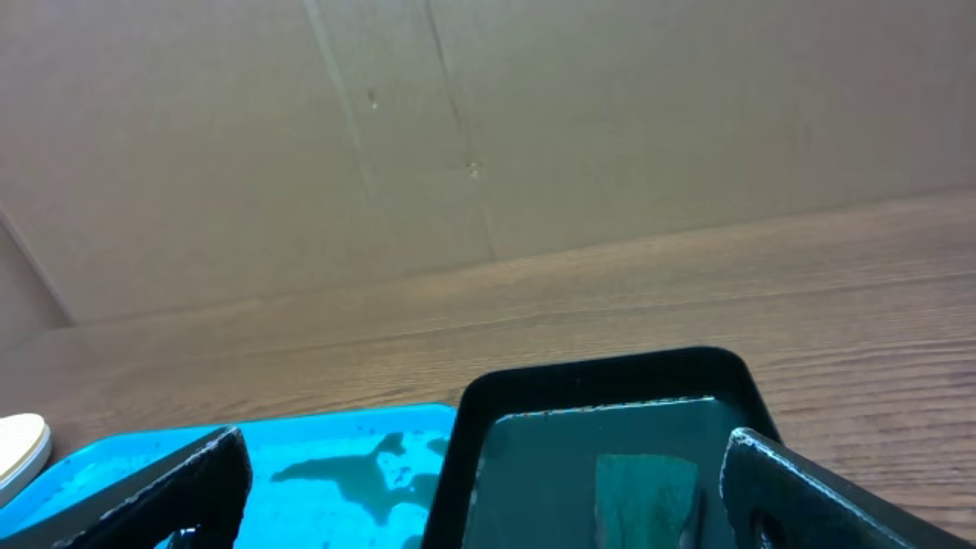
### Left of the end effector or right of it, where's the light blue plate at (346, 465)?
Pretty sure it's left.

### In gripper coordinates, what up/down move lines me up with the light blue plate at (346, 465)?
The up/down offset of the light blue plate at (346, 465) from the tool axis, in the gripper's own frame, is 217 millimeters down.

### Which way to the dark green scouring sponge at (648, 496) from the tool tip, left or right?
Looks like right.

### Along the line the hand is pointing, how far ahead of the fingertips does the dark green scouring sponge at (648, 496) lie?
About 110 millimeters.

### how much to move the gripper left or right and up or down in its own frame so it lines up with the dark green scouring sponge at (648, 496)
Shift 84 millimeters to the right and 138 millimeters down.

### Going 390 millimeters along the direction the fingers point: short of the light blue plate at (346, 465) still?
no

